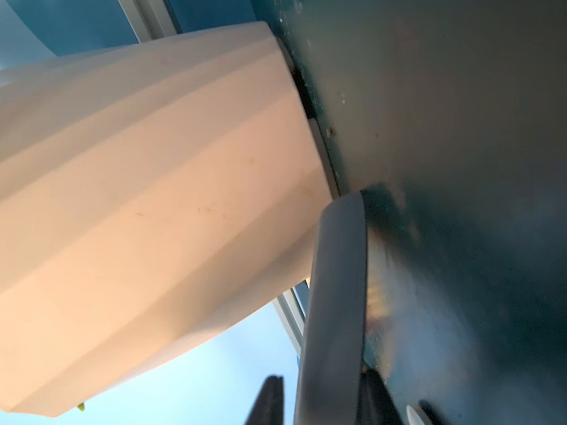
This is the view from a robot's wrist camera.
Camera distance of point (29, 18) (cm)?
30.7 centimetres
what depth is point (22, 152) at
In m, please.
0.159 metres
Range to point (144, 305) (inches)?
7.1 inches
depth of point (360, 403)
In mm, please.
92 millimetres
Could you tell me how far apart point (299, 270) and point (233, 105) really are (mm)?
97 millimetres
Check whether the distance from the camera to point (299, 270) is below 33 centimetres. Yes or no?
yes
